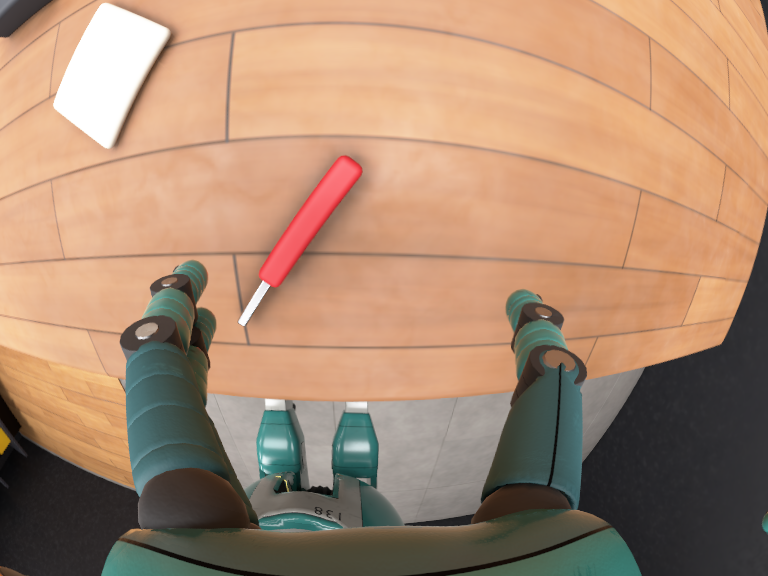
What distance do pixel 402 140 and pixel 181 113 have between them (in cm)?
15.6

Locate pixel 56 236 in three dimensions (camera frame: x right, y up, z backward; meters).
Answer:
(-0.317, 0.050, -0.170)

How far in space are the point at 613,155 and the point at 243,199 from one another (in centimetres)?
29.4

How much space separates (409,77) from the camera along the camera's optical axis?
0.163 m

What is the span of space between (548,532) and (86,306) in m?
0.368

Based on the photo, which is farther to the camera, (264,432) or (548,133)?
(264,432)

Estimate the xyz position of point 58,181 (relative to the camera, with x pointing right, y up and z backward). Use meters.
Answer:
(-0.294, 0.096, -0.150)

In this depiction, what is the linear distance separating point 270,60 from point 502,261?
0.721 ft

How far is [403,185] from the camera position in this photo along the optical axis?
0.637 feet

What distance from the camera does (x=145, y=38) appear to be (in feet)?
0.372

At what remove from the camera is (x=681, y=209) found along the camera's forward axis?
0.708 feet

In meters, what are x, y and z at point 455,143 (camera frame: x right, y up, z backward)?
(0.047, 0.096, -0.184)

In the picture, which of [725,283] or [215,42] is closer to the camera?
[215,42]

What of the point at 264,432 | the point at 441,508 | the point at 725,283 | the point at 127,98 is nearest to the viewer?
the point at 127,98

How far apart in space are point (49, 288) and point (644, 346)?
72.0 cm

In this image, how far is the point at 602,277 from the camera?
0.790 feet

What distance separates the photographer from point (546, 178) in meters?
0.198

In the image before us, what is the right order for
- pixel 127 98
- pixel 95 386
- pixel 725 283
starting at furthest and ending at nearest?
1. pixel 95 386
2. pixel 725 283
3. pixel 127 98

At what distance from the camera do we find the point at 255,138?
171 mm

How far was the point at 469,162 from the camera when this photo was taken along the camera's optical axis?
0.190m

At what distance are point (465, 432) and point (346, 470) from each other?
3.714ft

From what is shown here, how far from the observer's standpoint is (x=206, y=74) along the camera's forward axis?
14.5 centimetres

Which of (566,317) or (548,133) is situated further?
(566,317)
